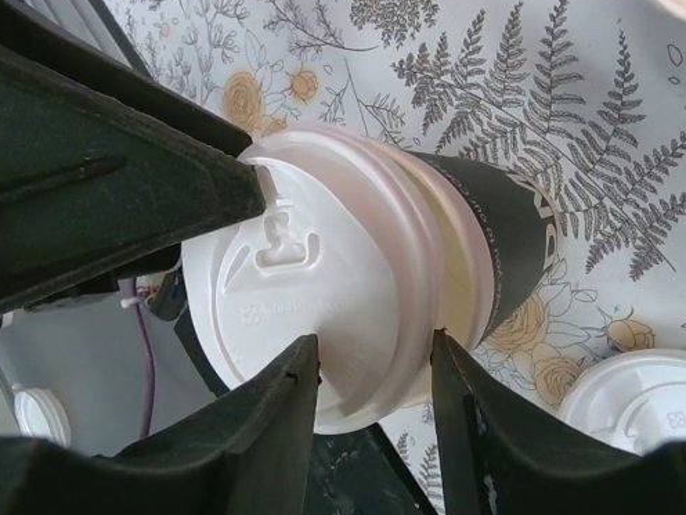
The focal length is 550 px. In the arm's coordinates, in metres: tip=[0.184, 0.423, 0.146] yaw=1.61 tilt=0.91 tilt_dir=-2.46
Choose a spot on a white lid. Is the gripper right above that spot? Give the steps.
White lid: pixel (642, 400)
Where the gripper would land: (374, 345)
Offset right in the picture ≈ 0.047 m
Offset up in the picture ≈ -0.044 m
Picture right, in the arm's axes = (cos(yaw), sin(yaw)) = (cos(1.61), sin(1.61)) = (-0.039, 0.999)
Picture up, in the arm's axes = (-sin(yaw), cos(yaw)) = (-0.999, -0.039)
Move = offset right * picture right + offset up * picture up = 0.047 * (-0.039, 0.999) + (-0.044) * (-0.999, -0.039) = (0.042, 0.049) m
Goal = tip + move = (0.184, 0.423) + (0.042, 0.049) = (0.226, 0.472) m
Distance to move = sqrt(0.042^2 + 0.049^2) = 0.065 m
Lined up (within 0.02 m)? 0.065 >= 0.02, so no
